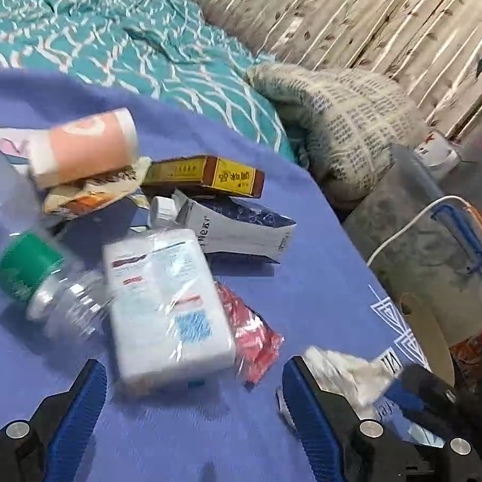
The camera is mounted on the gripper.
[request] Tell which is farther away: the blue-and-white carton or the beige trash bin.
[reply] Of the blue-and-white carton and the beige trash bin, the one sitting further away is the beige trash bin.
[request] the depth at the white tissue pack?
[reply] From the viewpoint of this photo, the white tissue pack is 17.7cm away.
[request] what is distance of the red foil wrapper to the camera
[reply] The red foil wrapper is at a depth of 23.4cm.
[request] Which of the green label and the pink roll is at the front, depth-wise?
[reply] Depth-wise, of the green label and the pink roll, the nearer is the green label.
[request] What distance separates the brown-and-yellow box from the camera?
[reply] The estimated depth of the brown-and-yellow box from the camera is 22.2cm.
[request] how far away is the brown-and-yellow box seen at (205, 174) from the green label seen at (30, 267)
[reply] The distance separating the green label and the brown-and-yellow box is roughly 13.7cm.
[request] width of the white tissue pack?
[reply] To fit around the white tissue pack, the fingers should spread 6.2cm.
